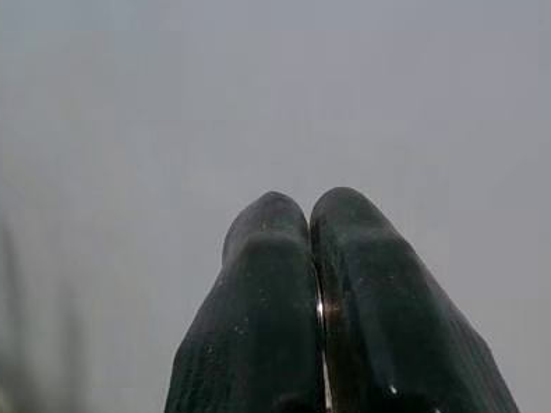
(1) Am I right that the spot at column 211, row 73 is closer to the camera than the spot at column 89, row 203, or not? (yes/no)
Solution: yes
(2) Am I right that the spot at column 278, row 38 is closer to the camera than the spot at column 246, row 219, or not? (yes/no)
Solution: no
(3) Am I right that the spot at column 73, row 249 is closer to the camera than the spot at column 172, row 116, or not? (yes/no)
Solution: no
